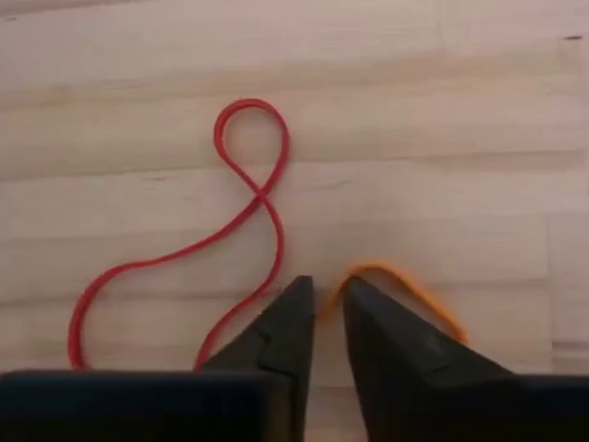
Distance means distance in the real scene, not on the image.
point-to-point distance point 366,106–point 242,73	3.7 cm.
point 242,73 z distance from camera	11.4 cm.
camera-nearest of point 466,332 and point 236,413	Point 236,413.
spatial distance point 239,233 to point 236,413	8.0 cm.
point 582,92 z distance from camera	10.2 cm.
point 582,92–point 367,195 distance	6.1 cm.
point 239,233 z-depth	11.4 cm.
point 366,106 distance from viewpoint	10.9 cm.
